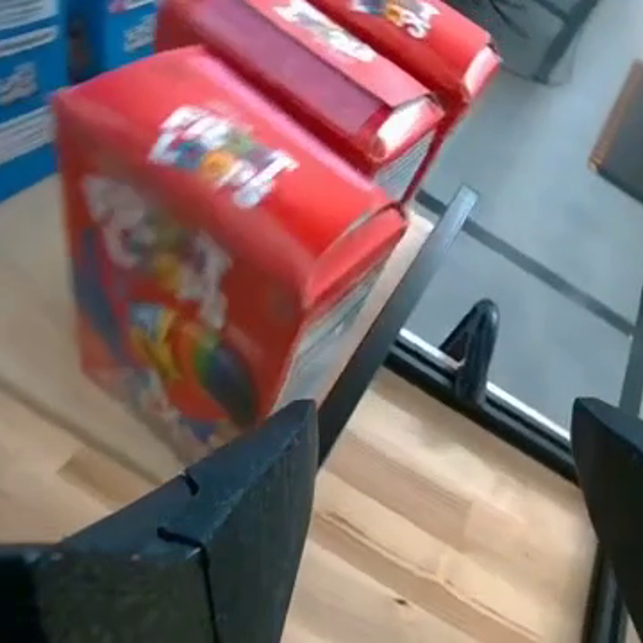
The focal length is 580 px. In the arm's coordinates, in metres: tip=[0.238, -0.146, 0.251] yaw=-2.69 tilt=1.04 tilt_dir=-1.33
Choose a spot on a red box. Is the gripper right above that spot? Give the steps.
Red box: pixel (324, 77)
Where the gripper would land: (250, 636)
Gap right in the image ~ -0.034 m (measured parallel to the ground, though from here the point appears right of the landing spot)
Gap up in the image ~ 0.091 m
Image right, in the arm's axes = (cos(yaw), sin(yaw)) = (cos(-2.69), sin(-2.69)) = (-0.900, -0.436)
Image up, in the arm's axes = (-sin(yaw), cos(yaw)) = (0.436, -0.900)
Move = gap right * image right + gap up * image up = -0.034 * (-0.900, -0.436) + 0.091 * (0.436, -0.900) = (0.070, -0.067) m
Target = tip + move = (0.238, -0.146) + (0.070, -0.067) = (0.308, -0.213) m
Distance to move = sqrt(0.070**2 + (-0.067)**2) = 0.097 m
Lined up (within 0.02 m)? 0.097 >= 0.02, so no
